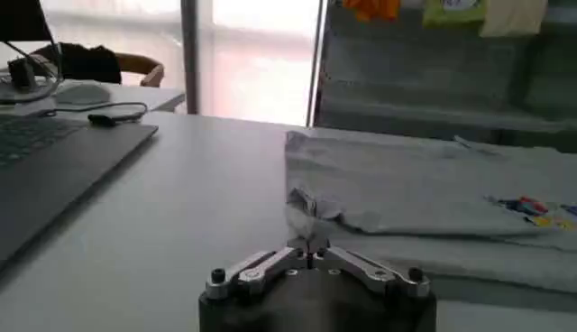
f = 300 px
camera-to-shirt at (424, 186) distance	385 mm
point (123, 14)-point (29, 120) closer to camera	point (29, 120)
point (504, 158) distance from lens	501 mm
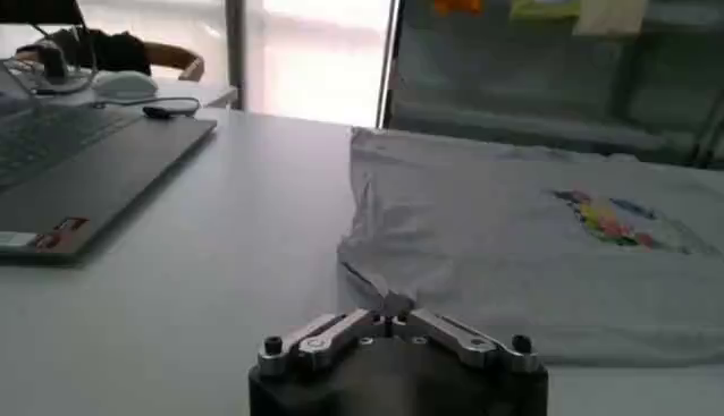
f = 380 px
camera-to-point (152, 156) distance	423 mm
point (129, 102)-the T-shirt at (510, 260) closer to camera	the T-shirt at (510, 260)
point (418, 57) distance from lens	1463 mm
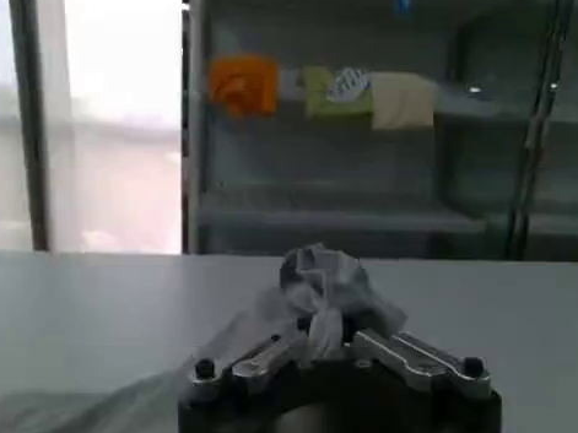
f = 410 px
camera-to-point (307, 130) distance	1505 mm
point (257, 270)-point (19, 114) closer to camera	point (257, 270)
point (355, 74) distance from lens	1130 mm
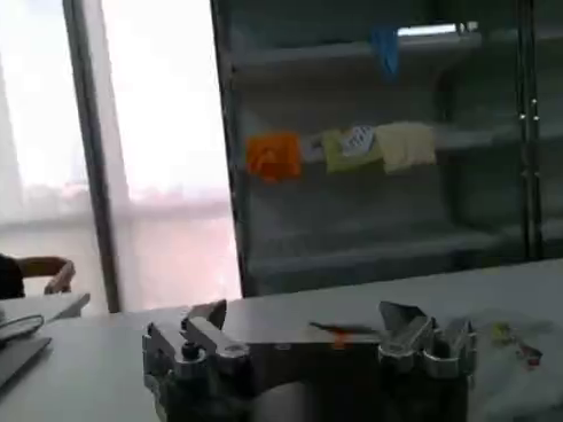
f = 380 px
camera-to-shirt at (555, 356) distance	412 mm
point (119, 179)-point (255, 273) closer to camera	point (255, 273)
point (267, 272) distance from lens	1268 mm
